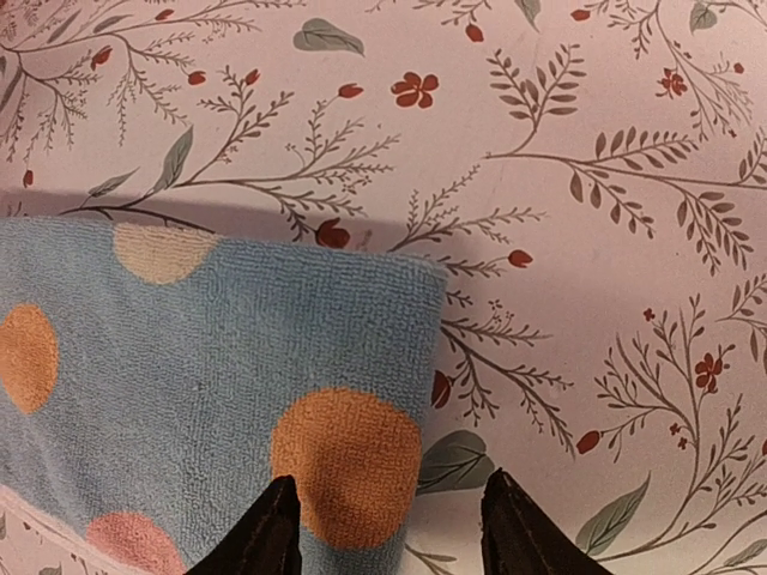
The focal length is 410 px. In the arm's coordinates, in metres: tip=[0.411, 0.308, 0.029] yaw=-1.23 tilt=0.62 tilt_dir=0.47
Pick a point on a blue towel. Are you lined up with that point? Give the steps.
Blue towel: at (182, 365)
Where the gripper would land if lowered straight down: (391, 491)
Offset right in the picture ≈ -0.062 m
Offset up in the picture ≈ 0.032 m
Picture right, in the arm's axes = (cos(yaw), sin(yaw)) = (cos(-1.23), sin(-1.23)) = (0.334, -0.942)
Picture up, in the arm's axes = (-sin(yaw), cos(yaw)) = (0.942, 0.334)
Move = offset right * picture right + offset up * picture up = -0.062 * (0.334, -0.942) + 0.032 * (0.942, 0.334) = (0.009, 0.069) m
Target = tip + move = (0.411, 0.308) + (0.009, 0.069) = (0.420, 0.377) m
Distance to move = sqrt(0.009^2 + 0.069^2) = 0.070 m
Lined up (within 0.02 m)? 0.070 >= 0.02, so no
